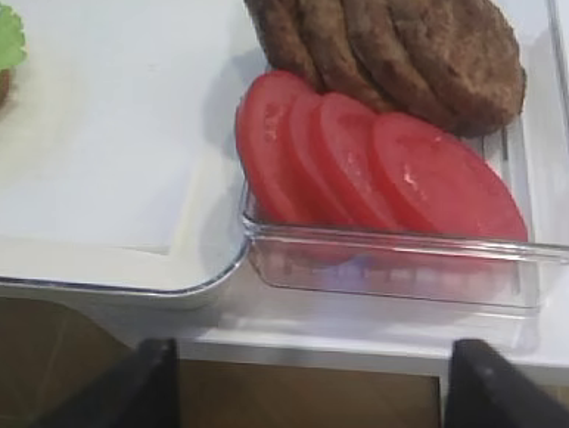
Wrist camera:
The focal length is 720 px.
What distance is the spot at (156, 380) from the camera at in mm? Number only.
105
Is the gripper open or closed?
It is open.
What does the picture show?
It shows sliced tomatoes and brown patties in a clear container beside a white tray, seen from above a robot gripper.
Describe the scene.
A clear plastic container holds red tomato slices in front of several brown meat patties. To its left is a white tray with a bit of green lettuce at the edge of the view. Two dark, blurry gripper fingers show at the bottom of the photo.
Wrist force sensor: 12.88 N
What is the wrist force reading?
The wrist force sensor reads 12.88 N.
